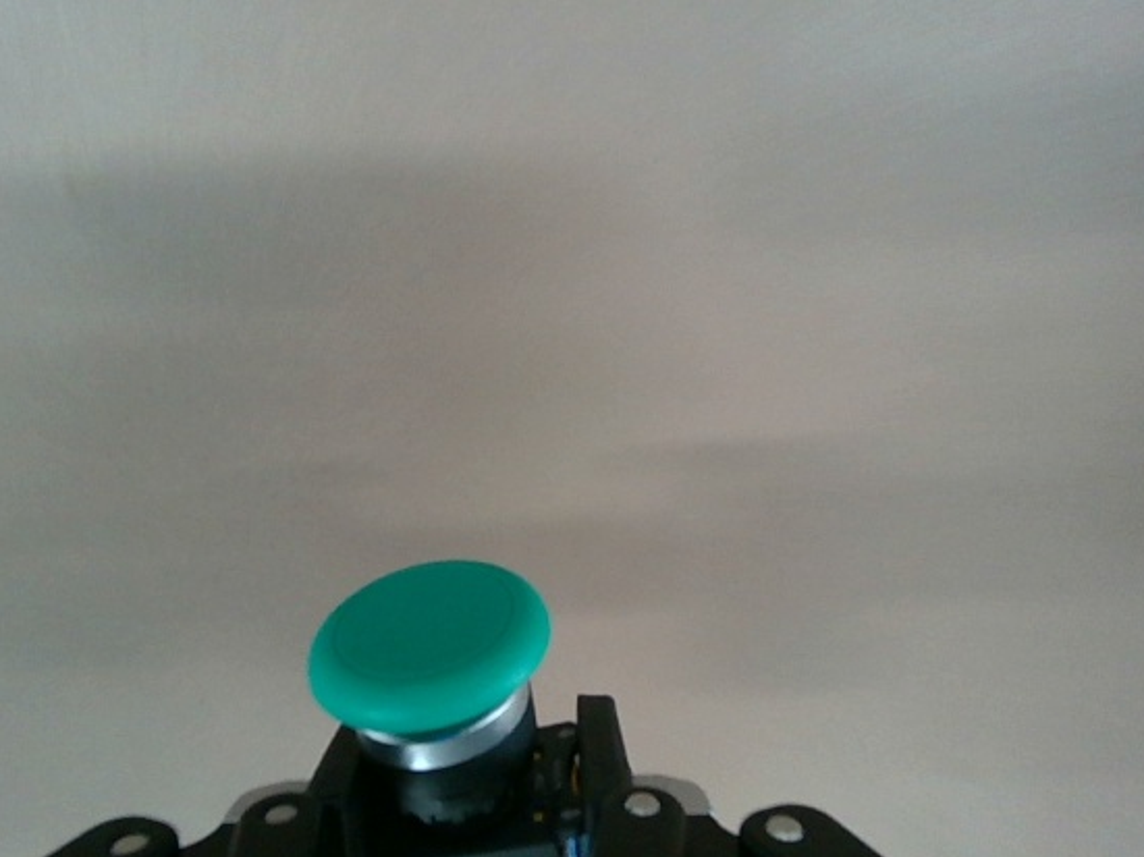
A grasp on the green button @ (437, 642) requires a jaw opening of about 3.7 cm.
